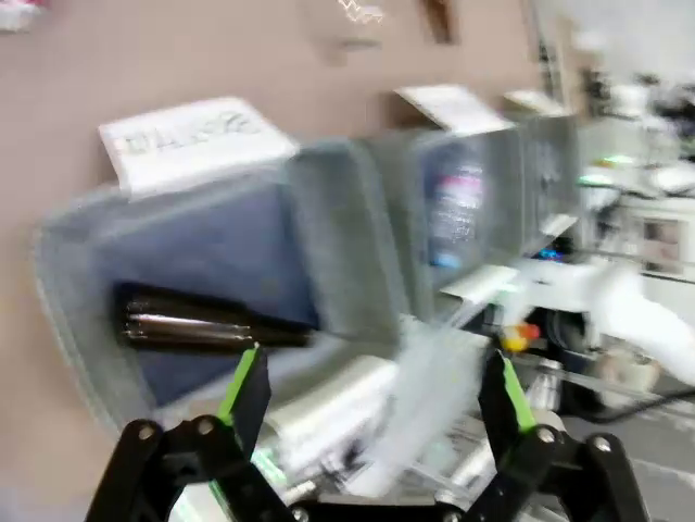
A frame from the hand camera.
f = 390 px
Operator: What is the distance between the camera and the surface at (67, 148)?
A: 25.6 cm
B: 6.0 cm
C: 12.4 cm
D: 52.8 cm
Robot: A
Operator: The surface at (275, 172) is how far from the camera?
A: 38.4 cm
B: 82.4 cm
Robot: A
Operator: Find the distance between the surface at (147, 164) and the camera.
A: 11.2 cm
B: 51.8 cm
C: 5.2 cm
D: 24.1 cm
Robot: D
